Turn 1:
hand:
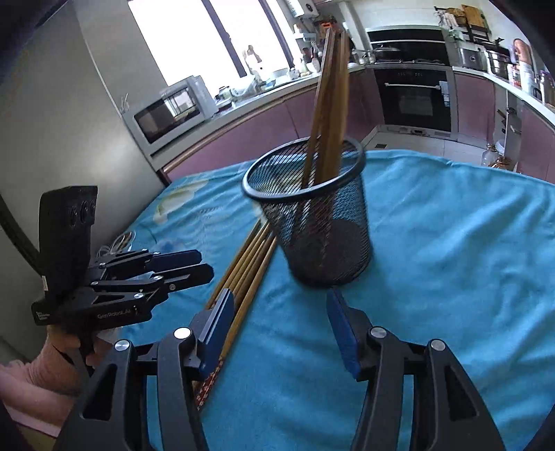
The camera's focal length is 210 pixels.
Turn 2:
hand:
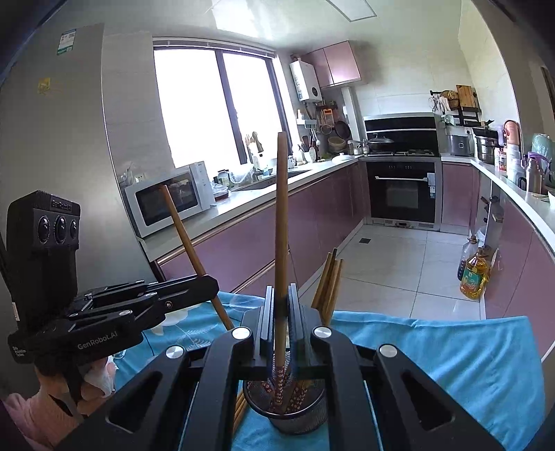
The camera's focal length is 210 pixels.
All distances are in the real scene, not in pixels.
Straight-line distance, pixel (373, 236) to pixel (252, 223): sixty inches.
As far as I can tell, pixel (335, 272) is eight inches from the camera.
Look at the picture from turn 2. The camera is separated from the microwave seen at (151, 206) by thirty-three inches.
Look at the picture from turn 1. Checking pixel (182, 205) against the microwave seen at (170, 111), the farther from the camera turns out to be the microwave seen at (170, 111).
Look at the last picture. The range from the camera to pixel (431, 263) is fifty-six inches.
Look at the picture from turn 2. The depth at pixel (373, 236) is eighty-two inches.
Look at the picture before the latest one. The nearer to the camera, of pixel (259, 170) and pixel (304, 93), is pixel (259, 170).
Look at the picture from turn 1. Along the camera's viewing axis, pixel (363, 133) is sixty-nine inches out.
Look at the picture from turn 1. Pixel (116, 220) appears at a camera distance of nineteen inches.
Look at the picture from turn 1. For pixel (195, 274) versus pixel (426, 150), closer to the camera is pixel (195, 274).
